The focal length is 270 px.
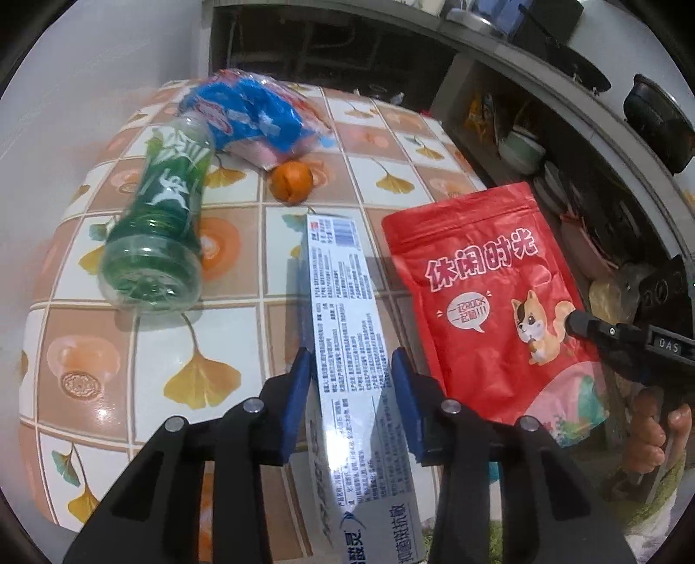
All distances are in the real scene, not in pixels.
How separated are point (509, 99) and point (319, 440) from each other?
128.9 cm

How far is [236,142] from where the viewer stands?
219mm

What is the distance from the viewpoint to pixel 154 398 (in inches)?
4.90

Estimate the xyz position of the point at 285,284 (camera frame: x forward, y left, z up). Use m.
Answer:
(0.191, 0.045, 0.006)

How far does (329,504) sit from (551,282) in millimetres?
195

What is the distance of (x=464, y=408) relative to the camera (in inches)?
2.98

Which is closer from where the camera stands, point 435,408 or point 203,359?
point 435,408

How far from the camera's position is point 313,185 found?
0.254 meters

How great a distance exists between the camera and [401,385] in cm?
9.8

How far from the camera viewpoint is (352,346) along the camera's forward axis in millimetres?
119

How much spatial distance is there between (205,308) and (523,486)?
0.631 ft

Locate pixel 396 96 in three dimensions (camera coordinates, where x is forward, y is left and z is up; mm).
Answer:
(1005, -231, 932)

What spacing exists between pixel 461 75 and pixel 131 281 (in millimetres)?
1152

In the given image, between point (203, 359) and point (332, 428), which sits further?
point (203, 359)

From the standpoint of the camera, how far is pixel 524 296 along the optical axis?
6.17 inches

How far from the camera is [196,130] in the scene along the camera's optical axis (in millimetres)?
174

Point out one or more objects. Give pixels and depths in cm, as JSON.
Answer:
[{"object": "blue-and-pink plastic bag", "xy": [261, 122], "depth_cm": 20.9}, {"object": "tiled bench", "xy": [226, 313], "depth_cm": 16.8}, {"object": "green bottle", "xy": [161, 230], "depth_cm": 11.4}, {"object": "long white box", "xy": [348, 330], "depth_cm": 12.3}]

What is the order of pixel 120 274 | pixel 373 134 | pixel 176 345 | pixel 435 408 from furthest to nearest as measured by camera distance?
pixel 373 134 > pixel 176 345 > pixel 120 274 > pixel 435 408
